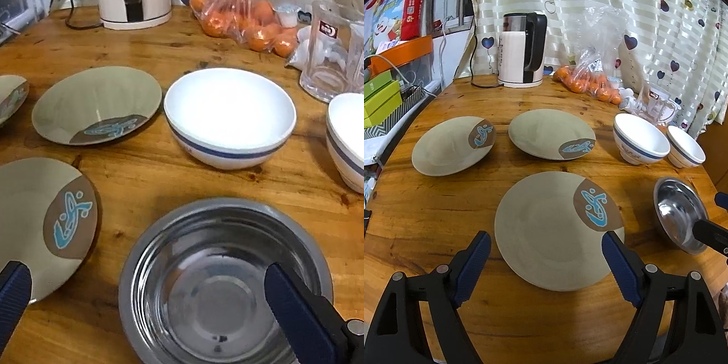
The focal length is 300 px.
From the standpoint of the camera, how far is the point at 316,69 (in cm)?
33.3

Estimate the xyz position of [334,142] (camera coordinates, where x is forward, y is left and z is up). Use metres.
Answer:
(0.225, -0.128, 0.032)

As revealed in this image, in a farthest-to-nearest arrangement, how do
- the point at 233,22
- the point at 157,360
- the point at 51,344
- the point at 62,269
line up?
the point at 233,22
the point at 62,269
the point at 51,344
the point at 157,360

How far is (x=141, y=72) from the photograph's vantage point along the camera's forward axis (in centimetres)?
35.0

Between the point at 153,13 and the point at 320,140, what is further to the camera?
the point at 153,13

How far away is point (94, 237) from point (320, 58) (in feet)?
1.056

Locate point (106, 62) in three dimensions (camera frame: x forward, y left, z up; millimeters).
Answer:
(413, 110, 179)

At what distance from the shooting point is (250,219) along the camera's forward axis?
201mm

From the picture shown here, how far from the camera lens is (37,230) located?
22.6 centimetres

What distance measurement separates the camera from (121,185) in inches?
10.35

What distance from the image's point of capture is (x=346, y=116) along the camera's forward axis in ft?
0.825

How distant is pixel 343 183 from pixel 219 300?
16.9cm

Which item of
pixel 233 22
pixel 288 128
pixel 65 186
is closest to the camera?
pixel 288 128

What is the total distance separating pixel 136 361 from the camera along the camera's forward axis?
169 millimetres

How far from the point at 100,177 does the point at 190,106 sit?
10.4 cm

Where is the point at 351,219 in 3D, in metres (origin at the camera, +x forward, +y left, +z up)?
(0.238, -0.153, -0.034)

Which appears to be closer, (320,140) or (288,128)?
(288,128)

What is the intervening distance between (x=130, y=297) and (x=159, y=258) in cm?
3.4

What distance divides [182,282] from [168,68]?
0.301 m

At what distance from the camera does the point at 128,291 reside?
0.537 feet

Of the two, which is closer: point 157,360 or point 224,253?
point 157,360

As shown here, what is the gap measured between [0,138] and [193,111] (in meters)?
0.230

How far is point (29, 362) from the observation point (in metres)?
0.160
